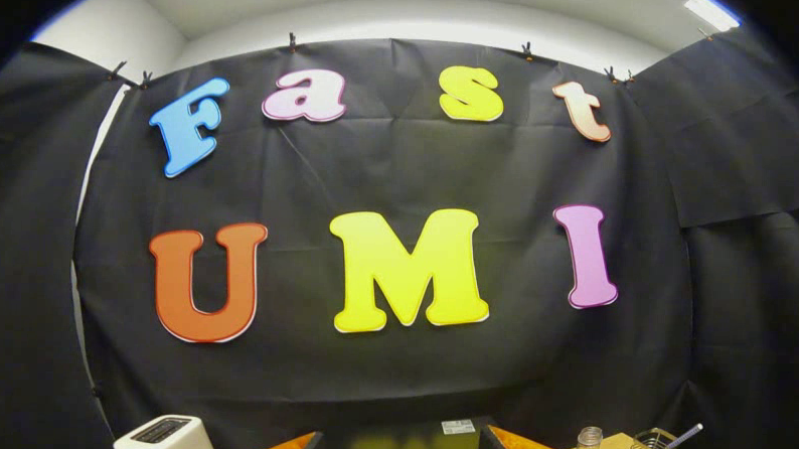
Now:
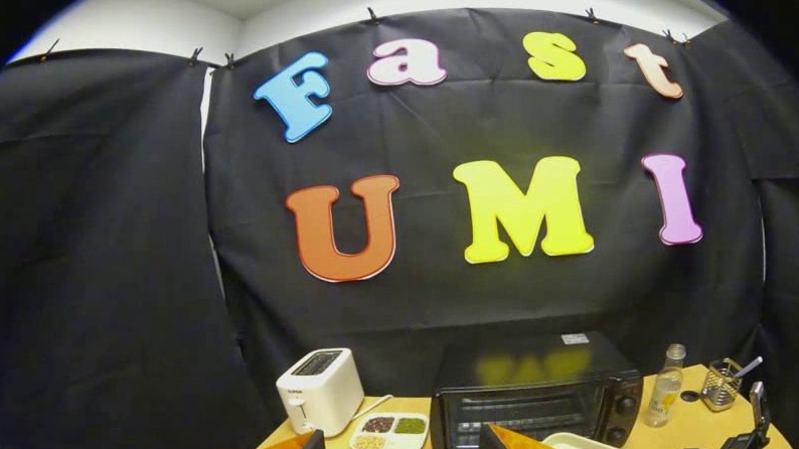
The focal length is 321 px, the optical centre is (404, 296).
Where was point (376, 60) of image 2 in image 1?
[276, 91]
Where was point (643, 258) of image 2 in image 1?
[548, 324]
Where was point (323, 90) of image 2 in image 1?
[214, 120]
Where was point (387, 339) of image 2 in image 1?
[248, 411]
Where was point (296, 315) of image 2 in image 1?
[151, 374]
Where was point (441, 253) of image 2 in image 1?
[309, 317]
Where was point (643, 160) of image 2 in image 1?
[555, 212]
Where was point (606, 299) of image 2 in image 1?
[502, 372]
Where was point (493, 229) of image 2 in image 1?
[370, 293]
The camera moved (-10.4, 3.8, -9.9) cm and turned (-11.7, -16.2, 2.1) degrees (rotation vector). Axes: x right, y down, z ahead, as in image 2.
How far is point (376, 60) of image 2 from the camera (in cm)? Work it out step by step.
In image 1: (276, 91)
Lens distortion: too large to triangulate
Depth ~ 68.3 cm
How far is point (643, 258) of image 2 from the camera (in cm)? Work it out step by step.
In image 1: (548, 324)
Lens distortion: too large to triangulate
Depth ~ 64.4 cm
